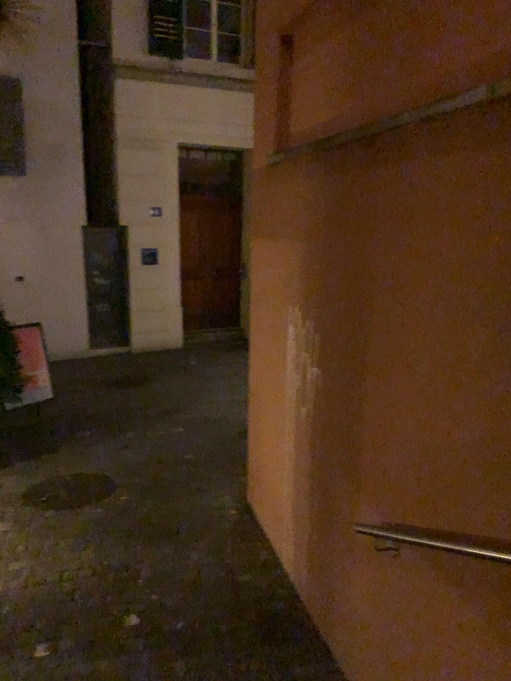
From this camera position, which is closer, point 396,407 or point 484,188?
point 484,188

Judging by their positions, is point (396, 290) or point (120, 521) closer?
point (396, 290)

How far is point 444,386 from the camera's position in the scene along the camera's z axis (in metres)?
1.81

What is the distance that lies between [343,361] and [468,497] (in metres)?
0.94

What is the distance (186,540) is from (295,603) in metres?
0.94

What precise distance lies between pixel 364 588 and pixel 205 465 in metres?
2.73

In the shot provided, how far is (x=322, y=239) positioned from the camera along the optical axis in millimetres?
2695

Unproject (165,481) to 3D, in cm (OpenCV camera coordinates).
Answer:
(-74, 123, 469)

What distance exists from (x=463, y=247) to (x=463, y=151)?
28 cm

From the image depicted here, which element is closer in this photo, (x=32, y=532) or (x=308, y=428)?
(x=308, y=428)

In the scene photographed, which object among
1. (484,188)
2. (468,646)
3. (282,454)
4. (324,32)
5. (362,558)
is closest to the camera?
(484,188)

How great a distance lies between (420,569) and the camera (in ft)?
6.53

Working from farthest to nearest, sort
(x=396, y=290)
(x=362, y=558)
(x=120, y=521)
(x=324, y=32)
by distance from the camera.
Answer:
(x=120, y=521) → (x=324, y=32) → (x=362, y=558) → (x=396, y=290)

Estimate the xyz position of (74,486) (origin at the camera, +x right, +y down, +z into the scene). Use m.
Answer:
(-1.46, 1.25, 4.60)

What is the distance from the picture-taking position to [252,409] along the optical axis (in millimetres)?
3879

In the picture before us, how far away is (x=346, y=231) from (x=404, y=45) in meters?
0.74

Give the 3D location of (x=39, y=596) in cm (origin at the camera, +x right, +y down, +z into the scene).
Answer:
(-123, 150, 324)

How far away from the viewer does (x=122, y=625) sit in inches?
119

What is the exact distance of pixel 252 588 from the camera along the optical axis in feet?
10.9

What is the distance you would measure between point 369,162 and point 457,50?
50cm

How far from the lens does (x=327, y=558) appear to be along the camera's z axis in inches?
109

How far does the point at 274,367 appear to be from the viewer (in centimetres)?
353

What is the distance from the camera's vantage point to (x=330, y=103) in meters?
2.77
